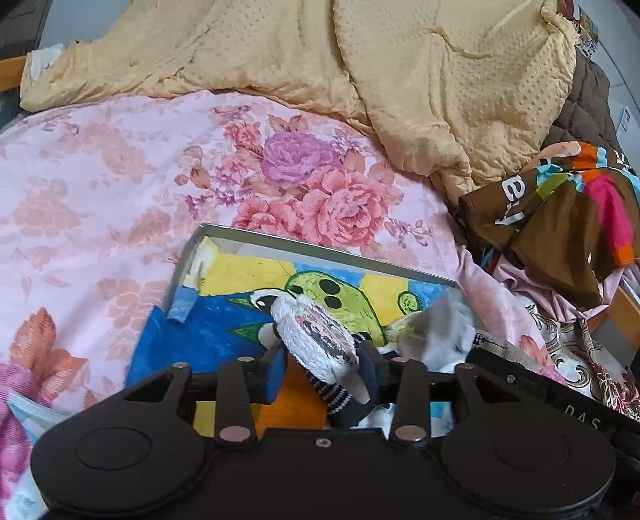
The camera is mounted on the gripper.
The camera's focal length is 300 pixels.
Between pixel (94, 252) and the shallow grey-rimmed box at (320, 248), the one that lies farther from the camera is the shallow grey-rimmed box at (320, 248).
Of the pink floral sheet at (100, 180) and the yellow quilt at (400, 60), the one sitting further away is the yellow quilt.
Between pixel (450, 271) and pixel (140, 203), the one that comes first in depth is pixel (140, 203).
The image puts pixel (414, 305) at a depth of 15.0 inches.
